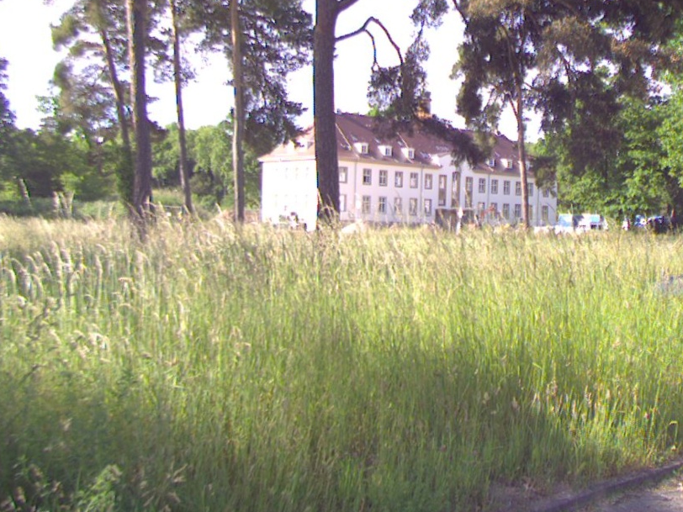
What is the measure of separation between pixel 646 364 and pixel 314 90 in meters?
9.98

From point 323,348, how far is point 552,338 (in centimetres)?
139

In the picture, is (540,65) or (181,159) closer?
(540,65)

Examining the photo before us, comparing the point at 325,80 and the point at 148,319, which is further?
the point at 325,80

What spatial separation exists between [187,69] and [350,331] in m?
50.2

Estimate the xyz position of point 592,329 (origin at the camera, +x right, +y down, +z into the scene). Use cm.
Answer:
(177, 50, 570)

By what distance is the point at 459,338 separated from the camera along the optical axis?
4834mm

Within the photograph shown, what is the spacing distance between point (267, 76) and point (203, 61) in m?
4.16

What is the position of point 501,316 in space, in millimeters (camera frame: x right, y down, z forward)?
(1054, 383, 5374)

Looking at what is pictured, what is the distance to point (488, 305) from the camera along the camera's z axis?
5792mm

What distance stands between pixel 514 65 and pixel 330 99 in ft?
11.0

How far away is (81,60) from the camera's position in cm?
5652

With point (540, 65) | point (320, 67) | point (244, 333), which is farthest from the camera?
point (320, 67)

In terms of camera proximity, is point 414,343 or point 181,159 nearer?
point 414,343

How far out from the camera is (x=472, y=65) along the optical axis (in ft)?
52.2

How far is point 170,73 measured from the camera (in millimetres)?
52874

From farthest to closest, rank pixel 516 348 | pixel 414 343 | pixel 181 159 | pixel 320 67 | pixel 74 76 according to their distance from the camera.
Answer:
1. pixel 74 76
2. pixel 181 159
3. pixel 320 67
4. pixel 516 348
5. pixel 414 343

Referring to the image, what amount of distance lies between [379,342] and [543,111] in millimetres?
9617

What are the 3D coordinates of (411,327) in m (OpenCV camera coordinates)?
(0.39, 0.37, 4.56)

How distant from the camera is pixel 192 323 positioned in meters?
4.77

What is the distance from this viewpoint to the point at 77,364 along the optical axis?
14.1 ft

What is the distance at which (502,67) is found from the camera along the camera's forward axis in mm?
14026

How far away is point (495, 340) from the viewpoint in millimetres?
4919
